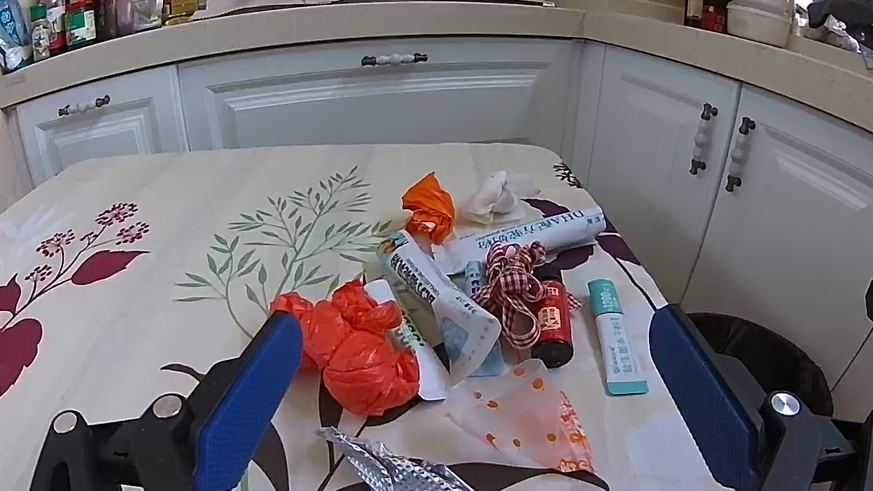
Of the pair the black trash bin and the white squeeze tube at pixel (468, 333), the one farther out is the black trash bin.
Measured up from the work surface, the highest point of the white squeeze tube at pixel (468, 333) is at 35 mm.
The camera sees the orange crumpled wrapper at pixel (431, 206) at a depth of 333 mm.
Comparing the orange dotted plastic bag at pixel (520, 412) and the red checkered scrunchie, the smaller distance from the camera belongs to the orange dotted plastic bag.
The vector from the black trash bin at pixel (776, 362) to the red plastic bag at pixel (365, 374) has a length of 558 mm.
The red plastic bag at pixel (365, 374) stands 40 mm high.
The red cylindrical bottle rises 26 mm from the work surface.
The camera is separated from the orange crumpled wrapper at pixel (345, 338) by 185 mm.
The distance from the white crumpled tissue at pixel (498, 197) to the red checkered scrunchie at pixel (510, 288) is 141 mm.
